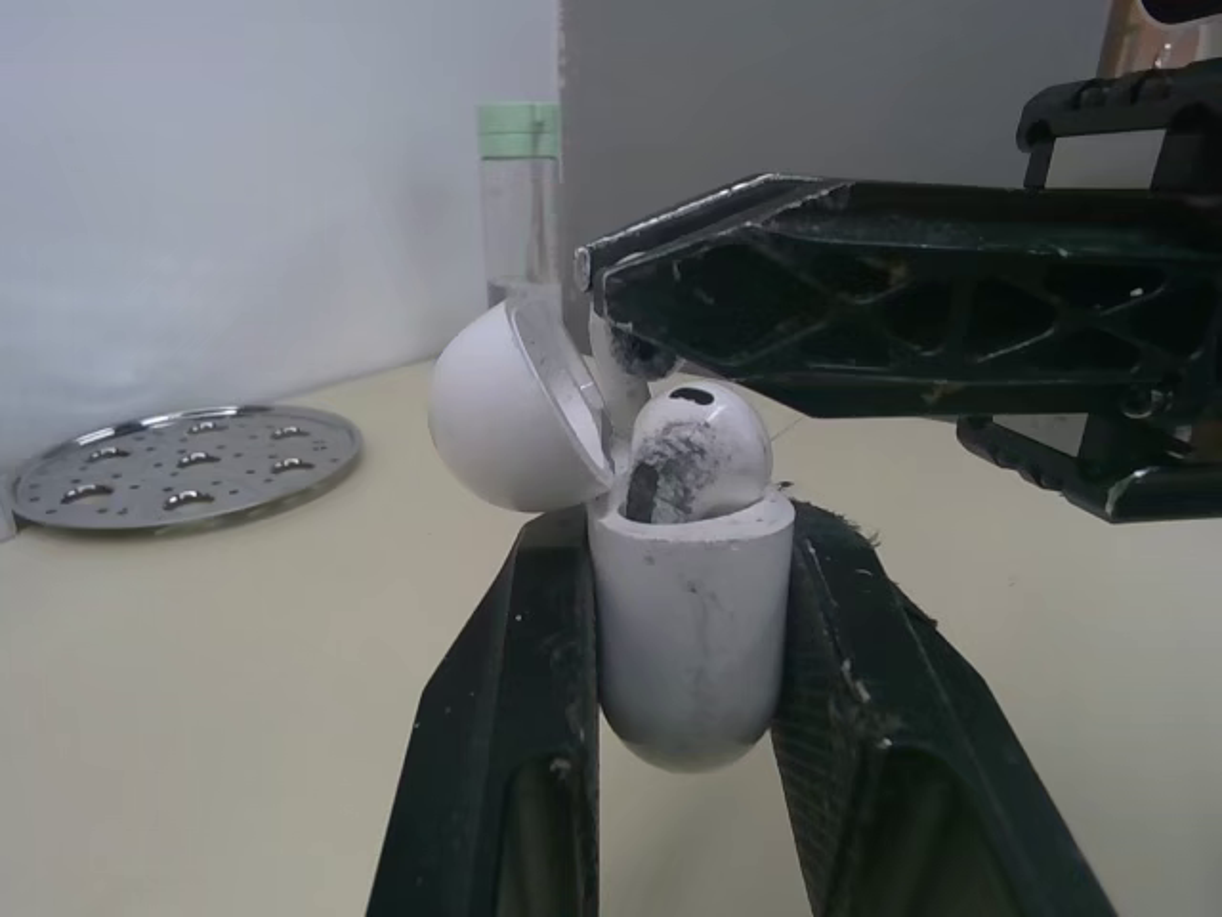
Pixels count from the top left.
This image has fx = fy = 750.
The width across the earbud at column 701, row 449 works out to 14mm.
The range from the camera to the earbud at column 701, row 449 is 70mm.
